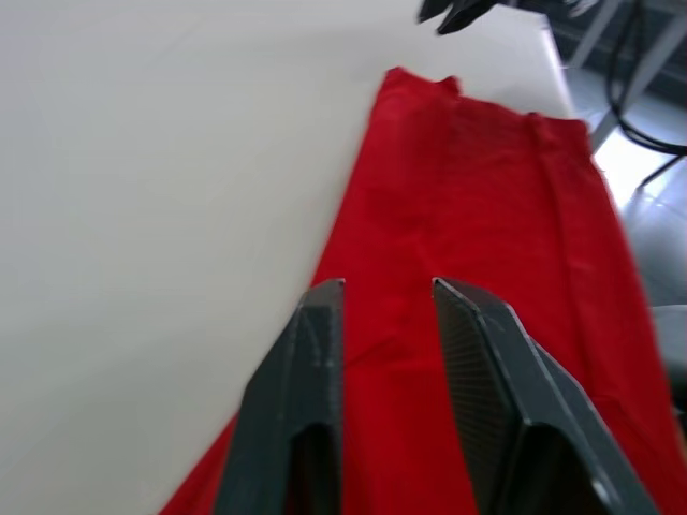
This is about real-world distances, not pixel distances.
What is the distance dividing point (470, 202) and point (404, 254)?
7.3 centimetres

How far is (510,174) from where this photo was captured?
31.5cm

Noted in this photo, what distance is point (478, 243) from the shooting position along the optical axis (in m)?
0.26

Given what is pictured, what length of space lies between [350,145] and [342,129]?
0.071 feet

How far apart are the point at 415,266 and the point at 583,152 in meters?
0.21

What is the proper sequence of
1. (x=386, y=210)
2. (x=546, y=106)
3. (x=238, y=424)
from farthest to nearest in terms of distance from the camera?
(x=546, y=106)
(x=386, y=210)
(x=238, y=424)

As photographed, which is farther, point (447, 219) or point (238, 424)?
point (447, 219)

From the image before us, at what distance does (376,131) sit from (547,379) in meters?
0.28

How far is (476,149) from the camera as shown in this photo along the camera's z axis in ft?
1.08

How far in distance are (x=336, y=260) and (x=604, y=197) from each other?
21.6 centimetres

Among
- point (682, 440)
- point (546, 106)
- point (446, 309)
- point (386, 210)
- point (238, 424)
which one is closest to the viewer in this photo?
point (238, 424)

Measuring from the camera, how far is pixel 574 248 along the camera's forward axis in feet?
0.88

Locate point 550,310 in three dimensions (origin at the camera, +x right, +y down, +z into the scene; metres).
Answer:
(0.115, 0.030, 0.234)

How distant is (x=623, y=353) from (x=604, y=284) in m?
0.05

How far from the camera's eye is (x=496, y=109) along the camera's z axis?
37.0cm

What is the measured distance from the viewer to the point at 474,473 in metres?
0.07

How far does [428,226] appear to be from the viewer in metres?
0.26

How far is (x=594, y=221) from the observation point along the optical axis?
289mm

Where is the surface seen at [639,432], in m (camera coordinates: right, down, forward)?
(0.136, 0.082, 0.192)

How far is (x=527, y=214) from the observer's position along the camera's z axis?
0.29 m

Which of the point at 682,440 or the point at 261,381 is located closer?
the point at 261,381

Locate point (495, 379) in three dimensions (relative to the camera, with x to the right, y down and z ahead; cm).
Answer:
(2.3, 1.8, 6.3)

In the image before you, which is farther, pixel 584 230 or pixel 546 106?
pixel 546 106
